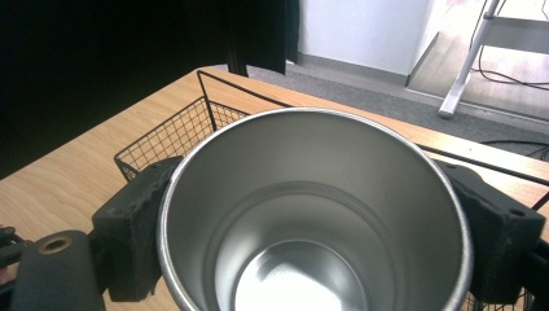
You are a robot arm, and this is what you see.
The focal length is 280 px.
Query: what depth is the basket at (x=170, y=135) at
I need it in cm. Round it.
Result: 46 cm
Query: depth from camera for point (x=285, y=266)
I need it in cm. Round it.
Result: 10 cm
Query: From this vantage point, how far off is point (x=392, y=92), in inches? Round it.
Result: 68 in
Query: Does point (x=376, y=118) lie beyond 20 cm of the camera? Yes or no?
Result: yes
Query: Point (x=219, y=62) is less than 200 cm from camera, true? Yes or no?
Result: yes
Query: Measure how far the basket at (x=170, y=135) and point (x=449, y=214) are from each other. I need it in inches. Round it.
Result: 18 in
